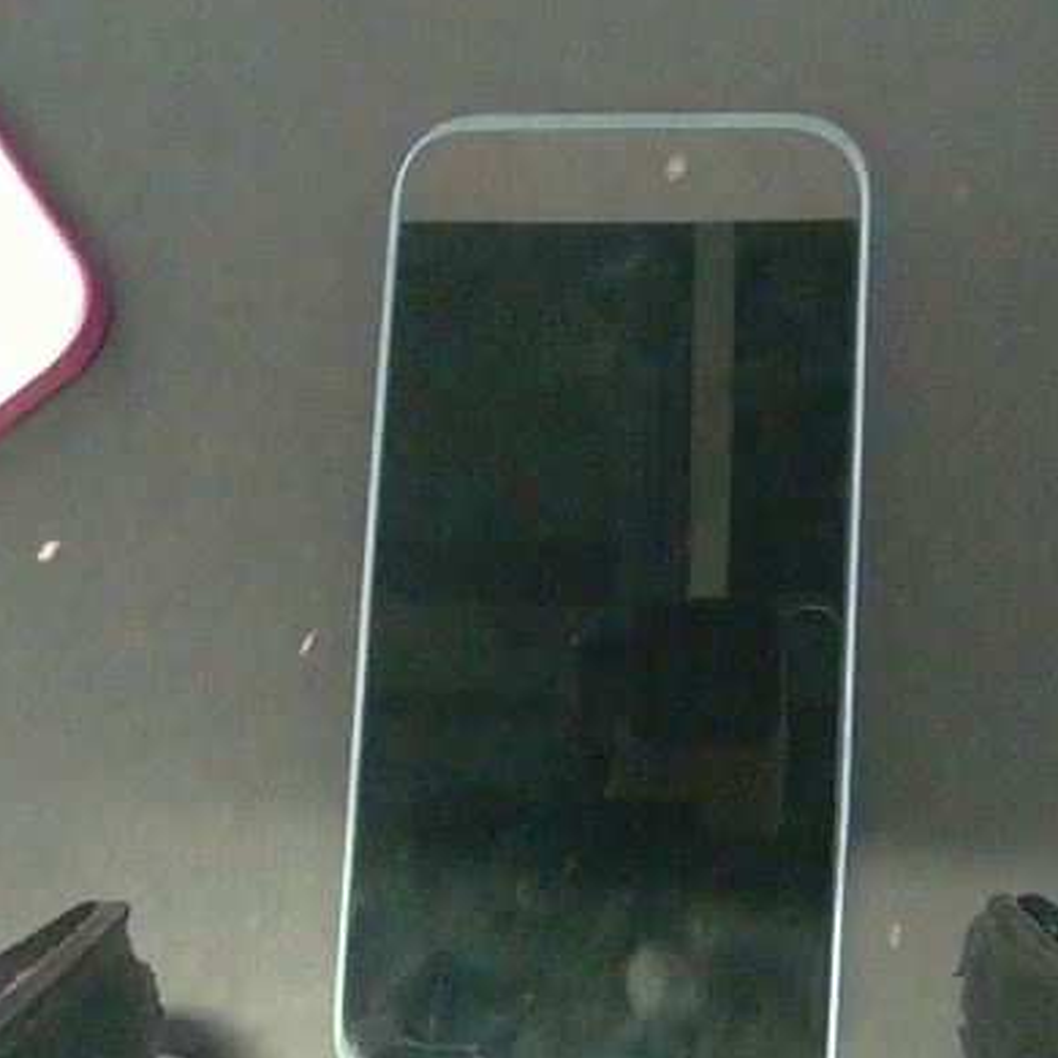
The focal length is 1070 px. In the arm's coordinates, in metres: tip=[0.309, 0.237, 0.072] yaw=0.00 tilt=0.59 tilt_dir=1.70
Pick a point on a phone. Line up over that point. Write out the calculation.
Phone: at (602, 741)
Spot straight below the gripper: (591, 869)
Error right in the image ~ 0.002 m
Error up in the image ~ 0.019 m
Image right, in the arm's axes = (cos(yaw), sin(yaw)) = (cos(0.00), sin(0.00)) = (1.000, 0.000)
Image up, in the arm's axes = (-sin(yaw), cos(yaw)) = (0.000, 1.000)
Move = error right * image right + error up * image up = 0.002 * (1.000, 0.000) + 0.019 * (0.000, 1.000) = (0.002, 0.019) m
Target = tip + move = (0.309, 0.237) + (0.002, 0.019) = (0.311, 0.256) m
Length of the move = sqrt(0.002**2 + 0.019**2) = 0.019 m
Already lined up (within 0.02 m)? 0.019 < 0.02, so yes
